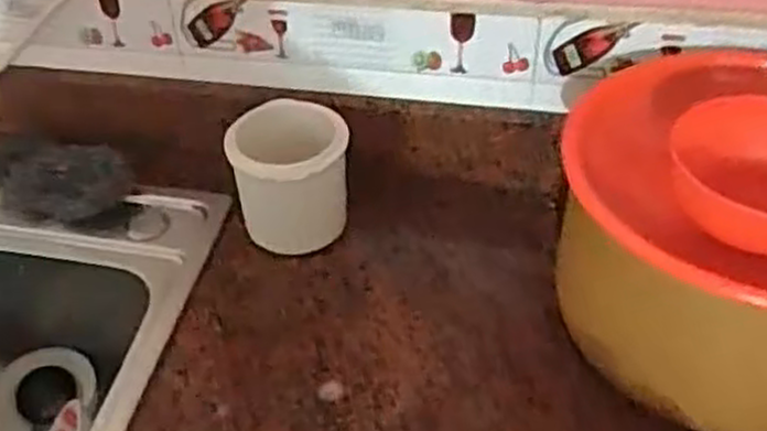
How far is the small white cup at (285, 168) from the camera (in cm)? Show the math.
Endpoints: (287, 98), (287, 257)
Real size ≈ 12.7 cm
Size in pixels = 257 − 98 = 159 px
Focal length ≈ 860 px
Distance = focal length × real size ÷ size in pixels = 860 × 12.7 ÷ 159 = 68.7 cm
